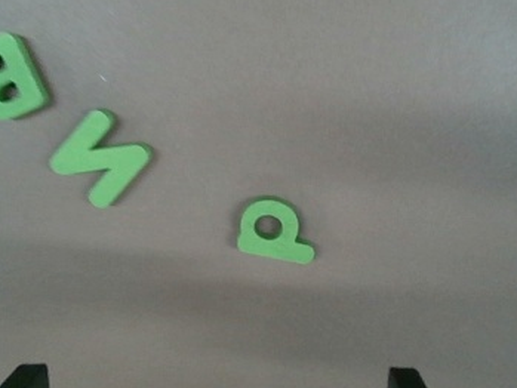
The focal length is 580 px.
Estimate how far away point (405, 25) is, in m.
0.230
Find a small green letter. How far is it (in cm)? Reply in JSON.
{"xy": [283, 246], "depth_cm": 24.0}
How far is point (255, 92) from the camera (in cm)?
23.5
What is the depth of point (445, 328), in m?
0.255
